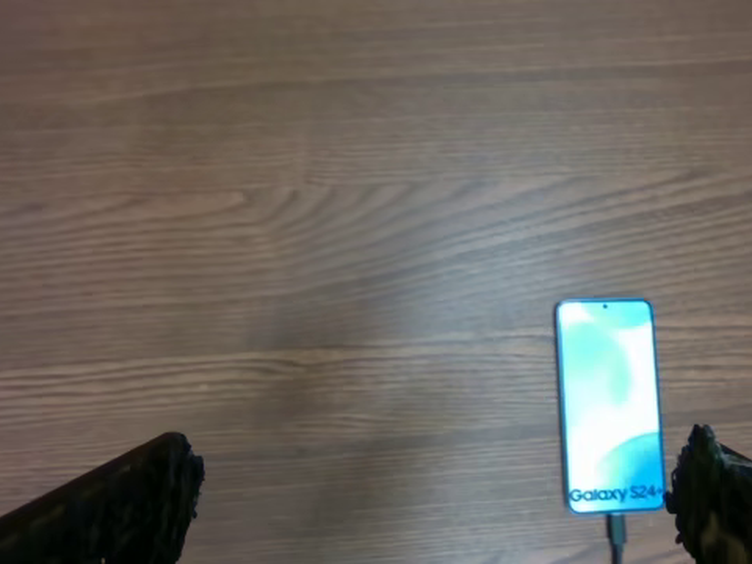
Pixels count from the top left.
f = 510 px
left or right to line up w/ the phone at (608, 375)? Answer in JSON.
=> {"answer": "right"}
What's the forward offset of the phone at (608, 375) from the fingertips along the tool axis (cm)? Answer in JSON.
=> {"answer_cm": 24.4}
